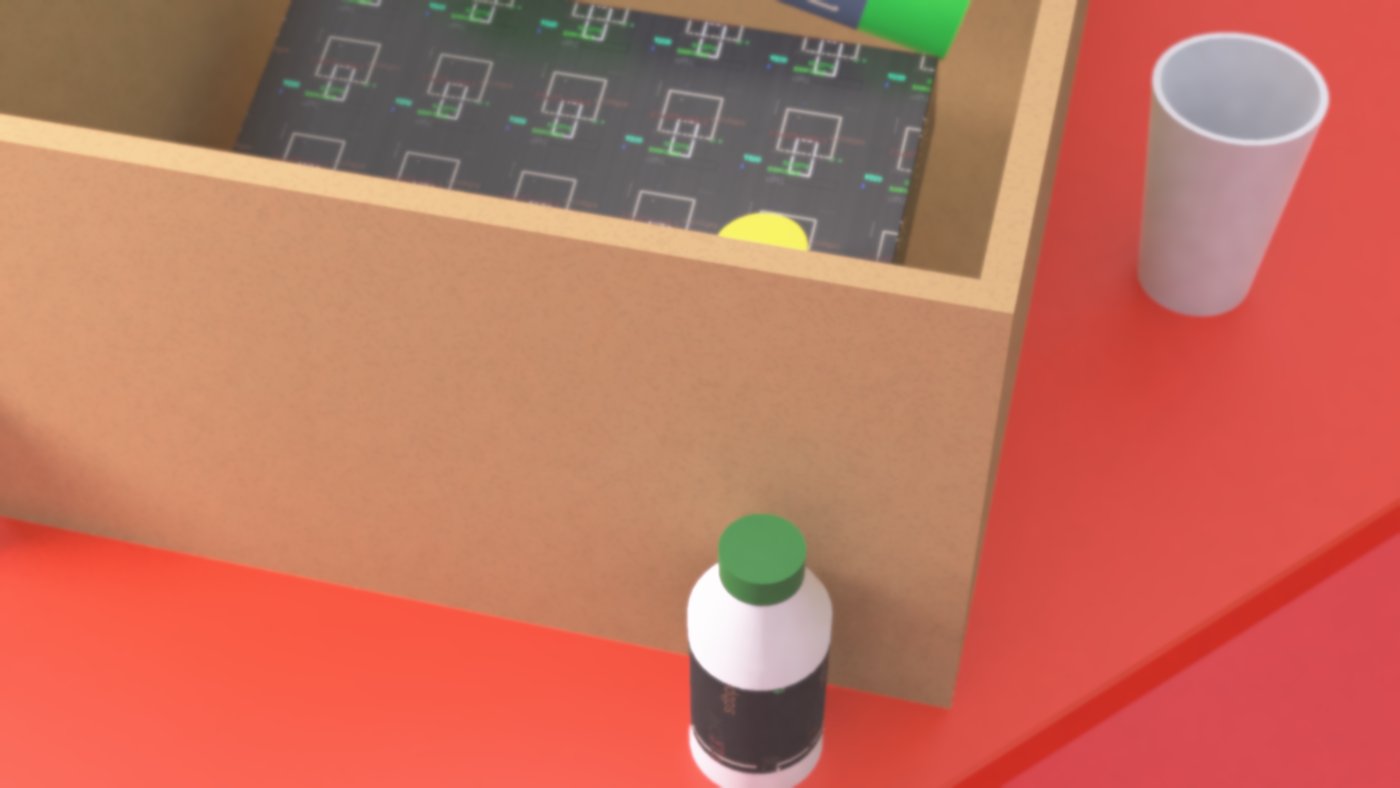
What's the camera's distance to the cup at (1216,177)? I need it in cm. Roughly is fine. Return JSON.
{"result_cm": 86}
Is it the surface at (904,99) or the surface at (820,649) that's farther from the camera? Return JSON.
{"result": "surface at (904,99)"}
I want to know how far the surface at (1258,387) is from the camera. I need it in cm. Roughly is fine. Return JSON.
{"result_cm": 90}
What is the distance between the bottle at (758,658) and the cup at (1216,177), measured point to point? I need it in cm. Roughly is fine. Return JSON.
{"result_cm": 31}
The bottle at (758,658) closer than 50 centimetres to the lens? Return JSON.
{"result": false}
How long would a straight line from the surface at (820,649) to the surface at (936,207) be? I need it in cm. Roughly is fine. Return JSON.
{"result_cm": 32}
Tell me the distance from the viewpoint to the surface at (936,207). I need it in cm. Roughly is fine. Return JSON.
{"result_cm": 98}
